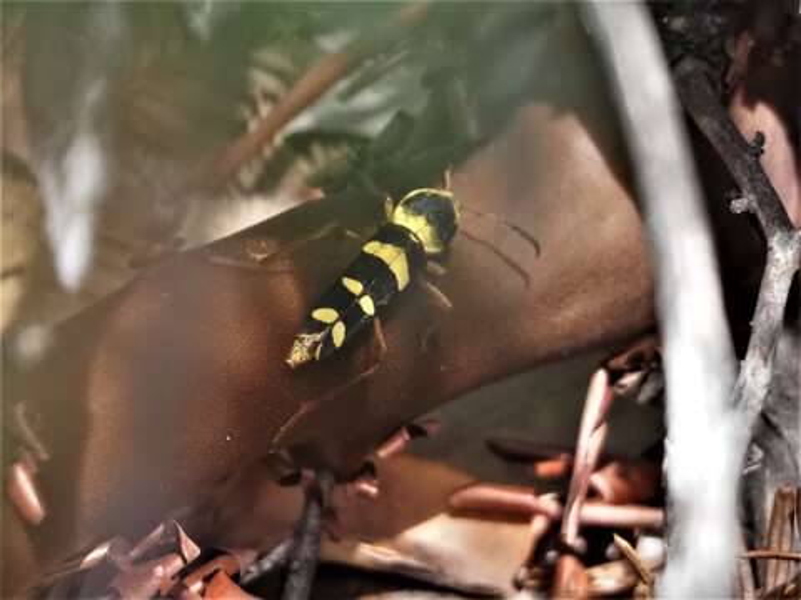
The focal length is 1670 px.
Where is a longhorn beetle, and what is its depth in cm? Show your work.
Location: (379, 272)
Opposite edges: (292, 367), (451, 194)
Size in the image = sqrt((451 - 292)**2 + (367 - 194)**2) = 235 px
Real size ~ 1.7 cm
Distance from the camera = focal length * real size / size in the image = 1670 * 1.7 / 235 = 12.1 cm
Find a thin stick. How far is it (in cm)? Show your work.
Location: (586, 452)
Opposite edges: (566, 544), (604, 369)
Size in the image = sqrt((604 - 566)**2 + (544 - 369)**2) = 179 px
Real size ~ 1.4 cm
Distance from the camera = focal length * real size / size in the image = 1670 * 1.4 / 179 = 13.1 cm
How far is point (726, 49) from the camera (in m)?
0.128
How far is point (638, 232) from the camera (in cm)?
12.6
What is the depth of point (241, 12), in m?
0.141
